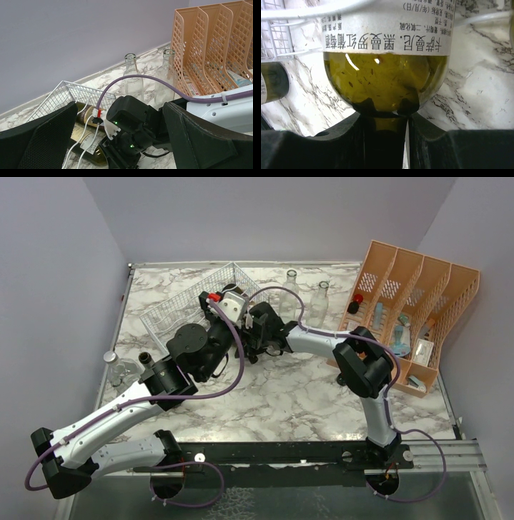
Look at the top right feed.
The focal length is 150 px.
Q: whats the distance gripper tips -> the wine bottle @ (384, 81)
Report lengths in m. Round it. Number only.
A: 0.07
